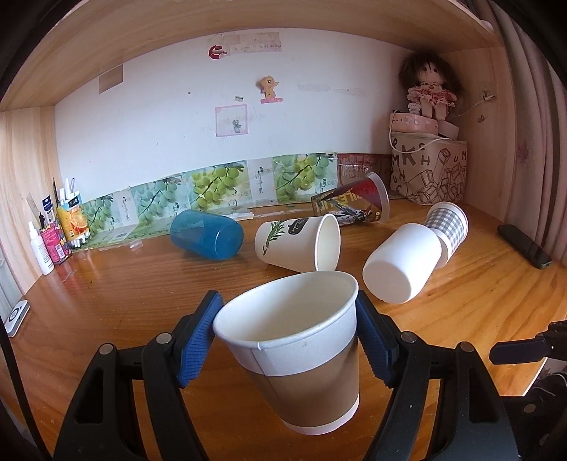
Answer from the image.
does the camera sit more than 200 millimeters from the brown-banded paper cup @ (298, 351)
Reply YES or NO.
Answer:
NO
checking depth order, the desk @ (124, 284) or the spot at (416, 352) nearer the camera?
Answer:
The spot at (416, 352) is the nearer one.
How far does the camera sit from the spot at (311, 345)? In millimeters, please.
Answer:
71 millimeters.
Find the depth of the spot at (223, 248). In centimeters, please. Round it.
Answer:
Roughly 27 centimeters from the viewpoint.
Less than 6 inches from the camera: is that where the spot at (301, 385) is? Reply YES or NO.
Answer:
YES
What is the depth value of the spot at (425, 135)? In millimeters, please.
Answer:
Looks like 363 millimeters.
